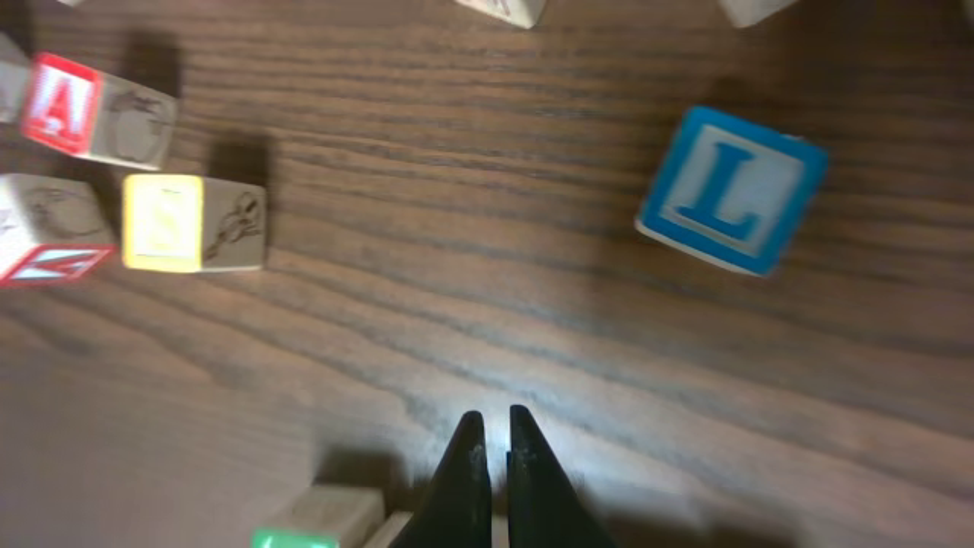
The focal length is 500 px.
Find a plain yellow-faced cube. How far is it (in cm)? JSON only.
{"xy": [194, 230], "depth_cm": 15.0}
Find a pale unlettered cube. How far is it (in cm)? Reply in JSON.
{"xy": [55, 233], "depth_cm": 17.6}
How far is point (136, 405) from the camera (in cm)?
19.9
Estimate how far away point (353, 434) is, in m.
0.17
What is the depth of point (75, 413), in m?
0.21
